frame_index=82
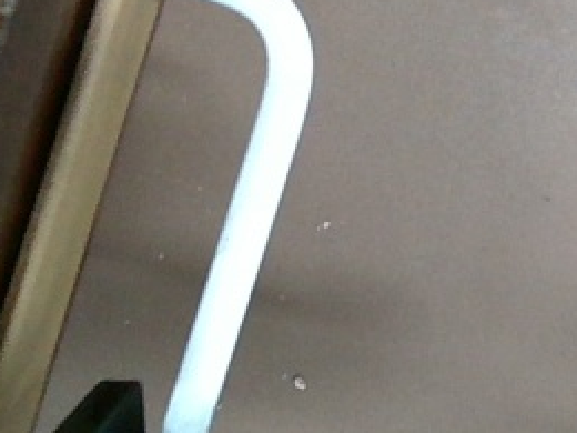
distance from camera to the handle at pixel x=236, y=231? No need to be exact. The handle at pixel x=236, y=231 sits about 6 inches away.
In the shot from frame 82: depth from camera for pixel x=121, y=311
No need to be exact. It's 12 inches away.
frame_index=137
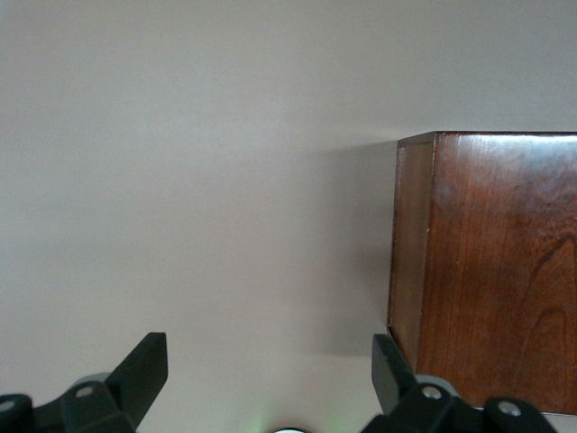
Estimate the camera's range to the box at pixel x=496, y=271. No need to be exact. Somewhere near 16 inches.
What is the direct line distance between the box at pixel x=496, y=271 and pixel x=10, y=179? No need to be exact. Close to 34 inches.
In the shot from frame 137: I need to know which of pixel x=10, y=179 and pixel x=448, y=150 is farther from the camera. My answer is pixel x=10, y=179.
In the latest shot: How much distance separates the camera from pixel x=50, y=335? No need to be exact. It's about 29 inches away.
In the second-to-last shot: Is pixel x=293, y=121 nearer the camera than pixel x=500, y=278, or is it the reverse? Pixel x=293, y=121 sits closer.
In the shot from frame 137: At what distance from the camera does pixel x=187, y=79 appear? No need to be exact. About 24 inches from the camera.
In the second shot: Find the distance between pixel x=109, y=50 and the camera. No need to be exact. Roughly 25 inches.
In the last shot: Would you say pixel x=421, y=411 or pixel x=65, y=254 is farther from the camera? Pixel x=65, y=254, I'd say.
